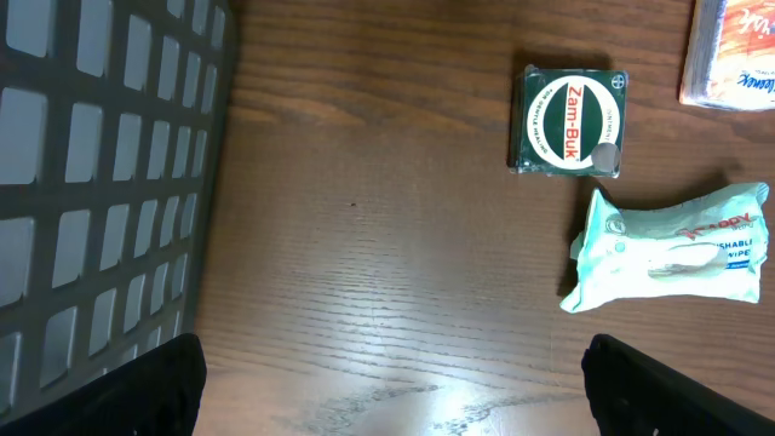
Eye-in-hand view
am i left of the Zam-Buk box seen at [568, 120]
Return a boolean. True
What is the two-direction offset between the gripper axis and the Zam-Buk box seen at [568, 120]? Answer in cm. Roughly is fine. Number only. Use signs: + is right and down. 11, -2
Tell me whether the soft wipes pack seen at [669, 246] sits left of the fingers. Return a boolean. False
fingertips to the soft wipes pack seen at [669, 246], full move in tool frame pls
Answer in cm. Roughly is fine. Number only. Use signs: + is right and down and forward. 16, 4, 12
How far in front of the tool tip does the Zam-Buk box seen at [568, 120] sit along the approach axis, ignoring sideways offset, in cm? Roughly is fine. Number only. 17
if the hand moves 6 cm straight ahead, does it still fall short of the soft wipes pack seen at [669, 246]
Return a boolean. True
